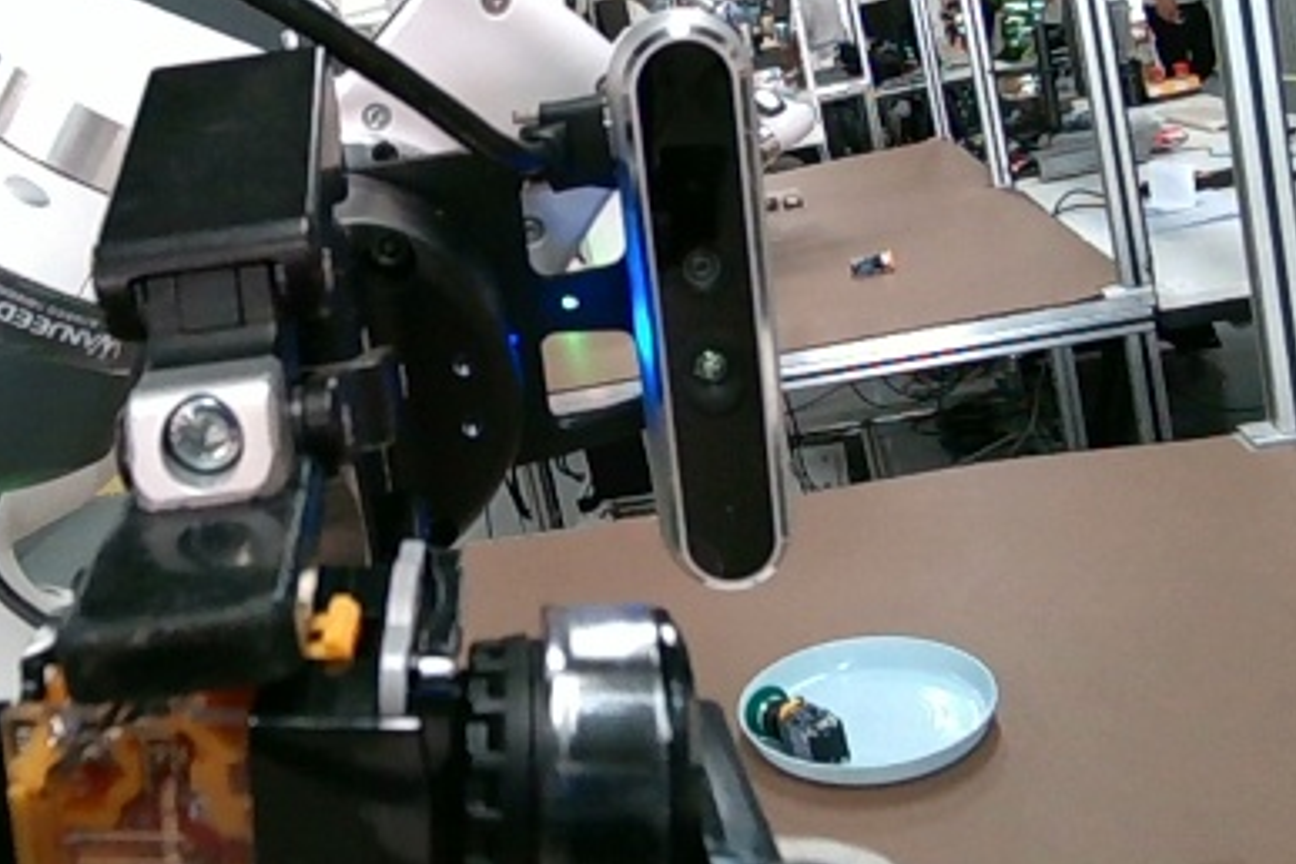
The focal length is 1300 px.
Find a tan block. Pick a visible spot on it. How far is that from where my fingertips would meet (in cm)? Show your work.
Where the fingertips would meet: pixel (381, 759), depth ≈ 16.4 cm
Tan block: pixel (142, 832), depth ≈ 12.6 cm
Forward = object depth - fingertip depth = 12.6 - 16.4 = -3.8 cm
Right of the fingertips ≈ -2.1 cm
Down from the fingertips ≈ -0.7 cm
Distance = sqrt(forward^2 + right^2 + down^2) = sqrt((-3.8)^2 + (-2.1)^2 + (-0.7)^2) = 4.4 cm
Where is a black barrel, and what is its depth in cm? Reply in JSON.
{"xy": [594, 788], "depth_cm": 12.4}
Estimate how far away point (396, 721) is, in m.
0.123
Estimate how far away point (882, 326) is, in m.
2.089
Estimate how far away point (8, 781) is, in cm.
13.0
